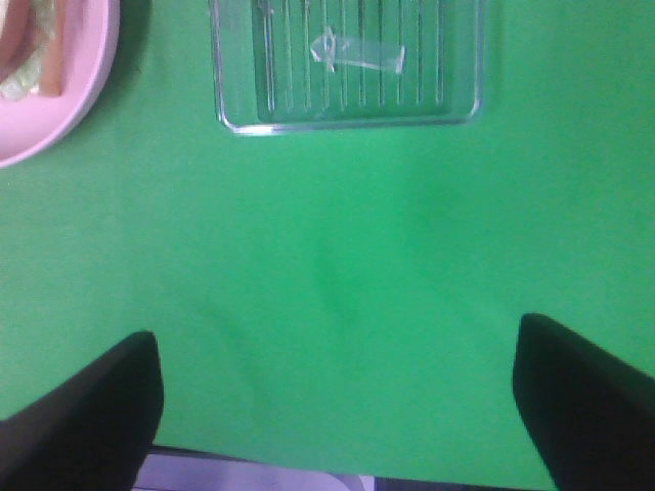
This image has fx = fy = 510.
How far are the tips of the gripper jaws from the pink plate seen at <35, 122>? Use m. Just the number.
0.290
